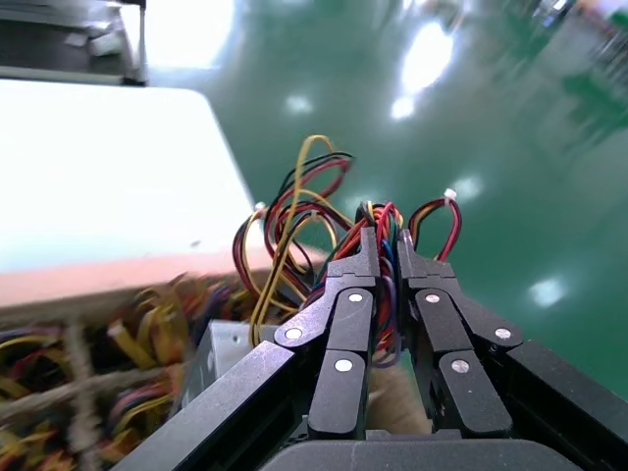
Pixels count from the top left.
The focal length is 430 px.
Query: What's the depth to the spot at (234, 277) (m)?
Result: About 0.457m.
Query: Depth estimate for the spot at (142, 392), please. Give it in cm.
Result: Around 37.4cm.
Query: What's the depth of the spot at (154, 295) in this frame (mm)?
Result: 433mm or so.
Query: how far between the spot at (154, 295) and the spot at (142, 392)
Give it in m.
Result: Estimated: 0.095m.
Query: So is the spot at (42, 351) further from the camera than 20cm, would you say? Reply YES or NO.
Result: YES
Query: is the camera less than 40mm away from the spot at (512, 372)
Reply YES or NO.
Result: NO
